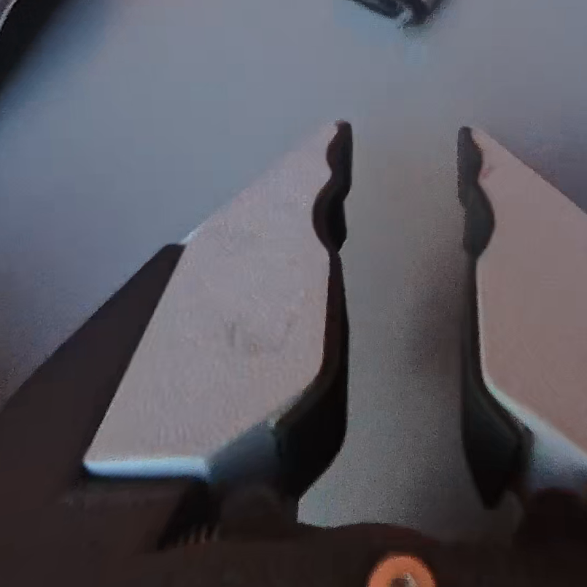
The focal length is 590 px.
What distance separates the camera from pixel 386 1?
20.1 cm

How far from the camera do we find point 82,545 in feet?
0.22

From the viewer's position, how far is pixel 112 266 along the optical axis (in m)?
0.19

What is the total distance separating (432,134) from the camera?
0.627 ft

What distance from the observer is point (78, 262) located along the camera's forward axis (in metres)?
0.19

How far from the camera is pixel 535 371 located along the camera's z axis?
0.07 metres

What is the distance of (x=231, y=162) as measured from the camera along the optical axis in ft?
0.64

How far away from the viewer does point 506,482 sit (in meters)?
0.08

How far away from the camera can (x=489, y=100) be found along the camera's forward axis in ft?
0.63
